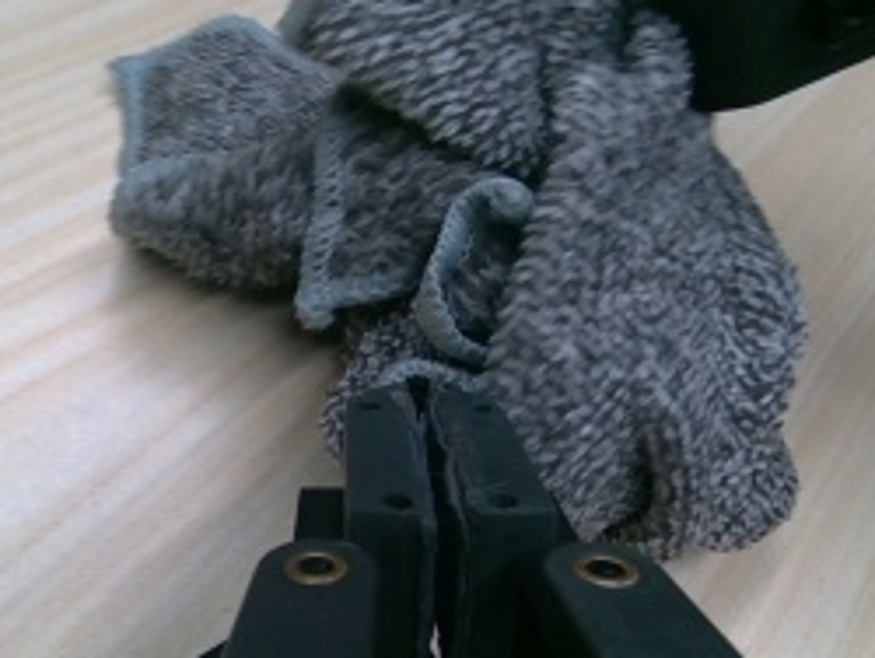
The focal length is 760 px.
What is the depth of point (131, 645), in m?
0.121
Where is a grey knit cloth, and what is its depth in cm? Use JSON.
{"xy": [439, 162], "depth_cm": 11.1}
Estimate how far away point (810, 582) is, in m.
0.161
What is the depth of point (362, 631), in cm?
6.3
